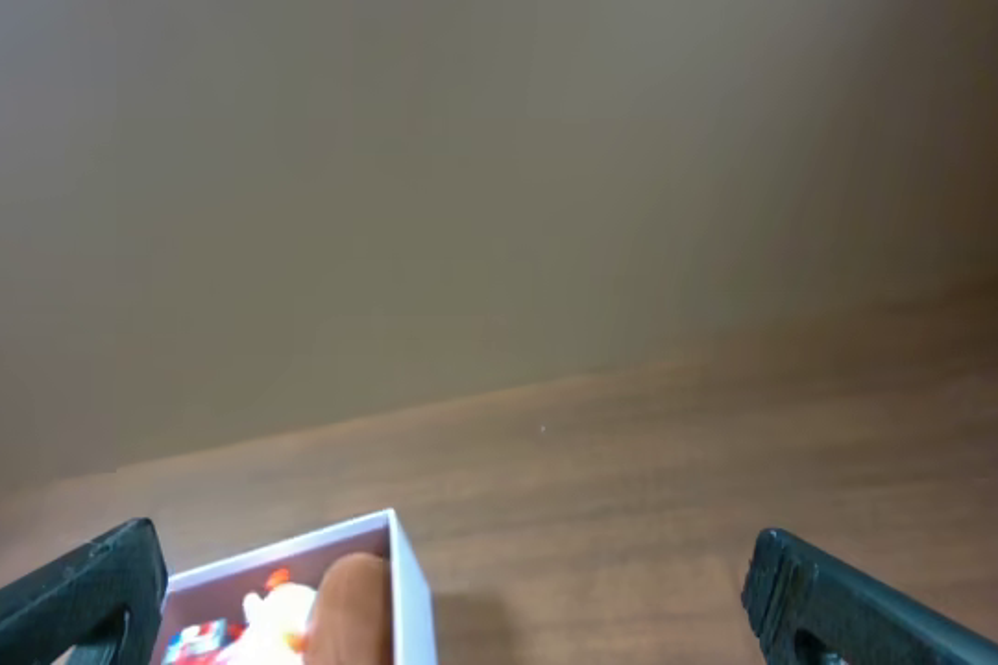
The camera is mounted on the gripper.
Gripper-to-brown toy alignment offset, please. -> Shift it 0.072 m to the left and 0.250 m down.
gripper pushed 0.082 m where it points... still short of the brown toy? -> yes
